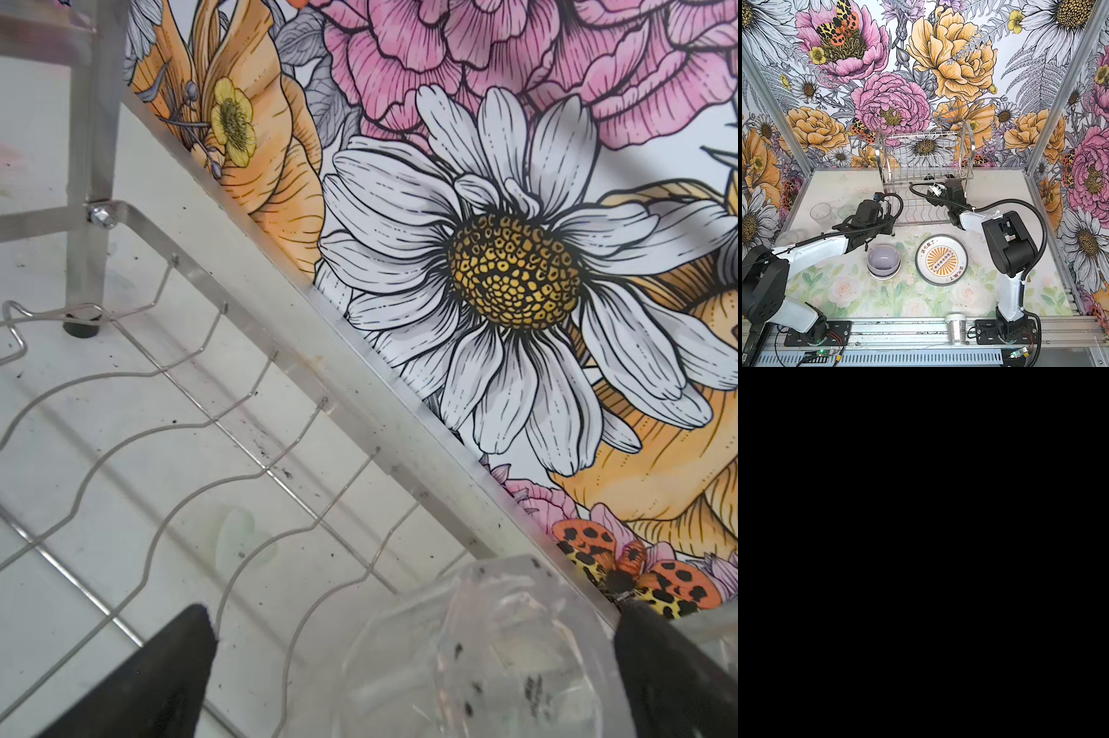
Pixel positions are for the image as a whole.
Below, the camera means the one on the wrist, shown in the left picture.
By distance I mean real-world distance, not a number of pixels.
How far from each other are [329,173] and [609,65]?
21.9 cm

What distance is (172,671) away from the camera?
0.08 metres

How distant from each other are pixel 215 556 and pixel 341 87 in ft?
1.06

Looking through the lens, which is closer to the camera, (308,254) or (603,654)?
(603,654)

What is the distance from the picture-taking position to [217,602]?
20.7cm

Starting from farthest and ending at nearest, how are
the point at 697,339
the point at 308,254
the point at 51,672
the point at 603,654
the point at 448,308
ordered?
the point at 308,254
the point at 448,308
the point at 697,339
the point at 51,672
the point at 603,654

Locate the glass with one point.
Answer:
[474, 659]

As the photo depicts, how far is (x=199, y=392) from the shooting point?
0.893 ft

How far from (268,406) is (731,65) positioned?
12.80 inches

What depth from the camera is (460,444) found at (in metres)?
0.39

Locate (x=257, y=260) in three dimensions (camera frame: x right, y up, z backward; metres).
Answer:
(-0.093, 0.086, -0.375)

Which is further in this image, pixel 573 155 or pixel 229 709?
pixel 573 155

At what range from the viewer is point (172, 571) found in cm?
20.7

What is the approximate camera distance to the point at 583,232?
27.2 centimetres

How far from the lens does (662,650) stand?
2.63 inches

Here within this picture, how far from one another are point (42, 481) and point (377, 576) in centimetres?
17.6

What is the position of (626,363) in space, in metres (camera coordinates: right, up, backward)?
(0.189, 0.003, -0.282)

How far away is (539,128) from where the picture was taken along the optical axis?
0.879 ft
